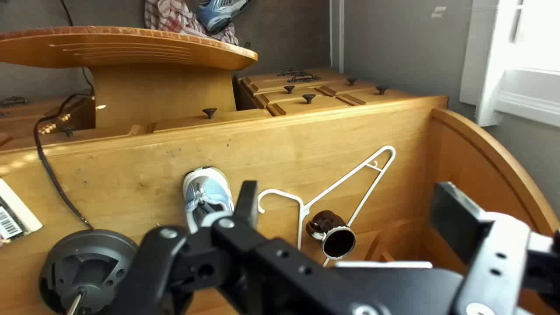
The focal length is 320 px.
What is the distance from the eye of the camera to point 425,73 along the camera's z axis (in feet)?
2.61

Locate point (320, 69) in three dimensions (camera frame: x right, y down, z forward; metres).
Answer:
(0.150, -0.354, 1.275)

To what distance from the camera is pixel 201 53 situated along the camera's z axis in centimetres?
69.8

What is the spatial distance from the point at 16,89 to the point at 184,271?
4.540 ft

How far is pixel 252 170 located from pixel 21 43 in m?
0.42

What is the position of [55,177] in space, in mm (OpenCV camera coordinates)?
(-386, 33, 547)

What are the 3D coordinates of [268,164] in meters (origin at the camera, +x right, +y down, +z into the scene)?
(-0.028, 0.012, 0.639)

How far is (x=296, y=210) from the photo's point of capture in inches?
27.34

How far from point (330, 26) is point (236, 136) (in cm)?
92.4

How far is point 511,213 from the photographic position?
21.04 inches

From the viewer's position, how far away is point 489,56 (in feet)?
1.94

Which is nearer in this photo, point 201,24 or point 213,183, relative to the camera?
point 213,183

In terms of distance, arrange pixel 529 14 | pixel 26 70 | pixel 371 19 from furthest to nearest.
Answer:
pixel 26 70 → pixel 371 19 → pixel 529 14

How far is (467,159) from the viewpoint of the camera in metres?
0.61

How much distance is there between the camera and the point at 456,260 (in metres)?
0.68

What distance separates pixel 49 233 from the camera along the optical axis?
1.913ft

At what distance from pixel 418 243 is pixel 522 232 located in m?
0.76

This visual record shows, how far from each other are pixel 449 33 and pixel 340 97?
27.1cm

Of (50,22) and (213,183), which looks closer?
(213,183)

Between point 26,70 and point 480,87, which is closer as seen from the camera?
point 480,87

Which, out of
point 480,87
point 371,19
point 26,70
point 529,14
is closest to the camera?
point 529,14

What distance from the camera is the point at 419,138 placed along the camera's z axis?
2.310 ft
